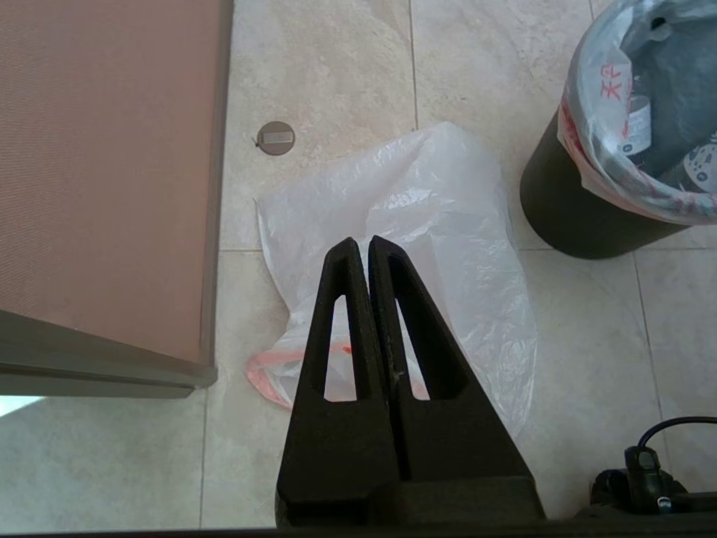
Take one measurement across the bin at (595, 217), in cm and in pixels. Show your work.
Real size ≈ 17.6 cm
Edges: (528, 160), (633, 250)
Size in pixels = √((633 − 528)² + (250 − 160)²) = 138 px
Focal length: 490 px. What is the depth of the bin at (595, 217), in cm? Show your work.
Distance = focal length × real size / size in pixels = 490 × 17.6 / 138 = 62.5 cm
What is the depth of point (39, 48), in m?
0.287
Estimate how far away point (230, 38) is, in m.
0.818
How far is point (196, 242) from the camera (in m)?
0.614
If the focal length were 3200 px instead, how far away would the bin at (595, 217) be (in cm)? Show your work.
Distance = focal length × real size / size in pixels = 3200 × 17.6 / 138 = 408.1 cm
